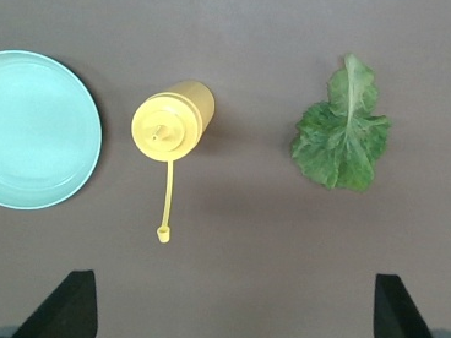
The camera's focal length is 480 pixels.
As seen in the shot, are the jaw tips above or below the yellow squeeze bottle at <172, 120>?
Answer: below
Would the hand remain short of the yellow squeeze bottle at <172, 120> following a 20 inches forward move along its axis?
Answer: no
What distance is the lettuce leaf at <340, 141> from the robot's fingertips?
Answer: 433 millimetres
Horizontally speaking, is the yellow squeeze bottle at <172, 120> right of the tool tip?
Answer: no
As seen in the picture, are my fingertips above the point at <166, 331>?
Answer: yes
